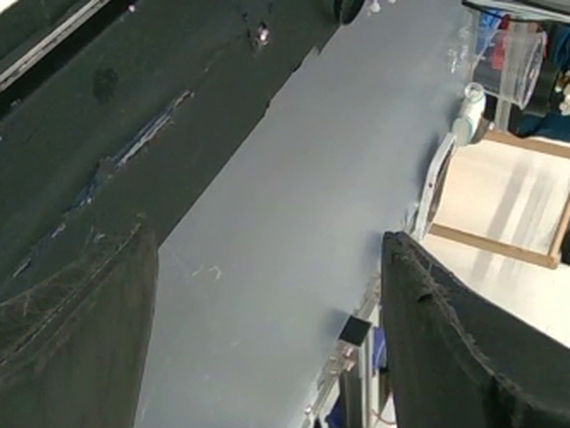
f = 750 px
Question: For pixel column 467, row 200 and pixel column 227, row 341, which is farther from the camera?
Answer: Pixel column 467, row 200 is further away.

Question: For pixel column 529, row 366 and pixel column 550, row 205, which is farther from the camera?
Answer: Pixel column 550, row 205 is further away.

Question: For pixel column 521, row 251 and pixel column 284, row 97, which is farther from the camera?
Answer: Pixel column 521, row 251 is further away.

